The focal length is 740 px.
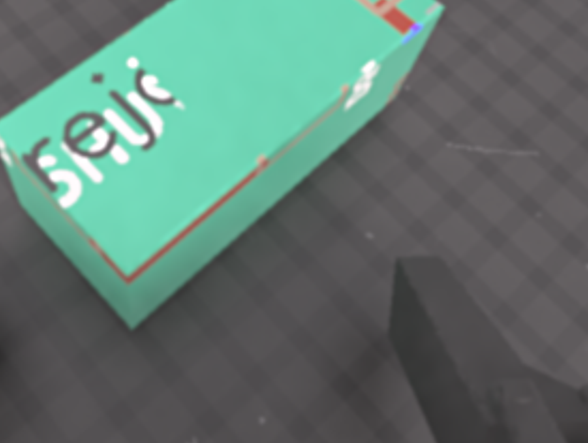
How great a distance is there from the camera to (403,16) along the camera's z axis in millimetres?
166

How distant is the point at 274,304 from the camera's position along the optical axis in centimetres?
17.7

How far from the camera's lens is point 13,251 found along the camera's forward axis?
0.17m

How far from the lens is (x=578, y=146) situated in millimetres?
209

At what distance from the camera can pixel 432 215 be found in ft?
0.64
